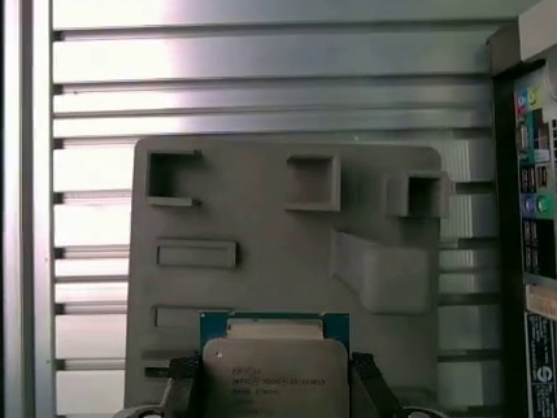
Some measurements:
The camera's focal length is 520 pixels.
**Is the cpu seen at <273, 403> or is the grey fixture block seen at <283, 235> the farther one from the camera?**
The grey fixture block sits farther back.

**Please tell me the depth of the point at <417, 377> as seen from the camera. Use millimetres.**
Its depth is about 374 millimetres.

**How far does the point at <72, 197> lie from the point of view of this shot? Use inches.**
Its depth is about 14.4 inches.

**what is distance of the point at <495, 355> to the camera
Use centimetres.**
I'd say 38.2 centimetres.

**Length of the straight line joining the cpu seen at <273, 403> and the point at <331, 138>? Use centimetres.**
It's about 24.9 centimetres.

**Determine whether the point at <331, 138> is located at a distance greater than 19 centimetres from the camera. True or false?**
True.

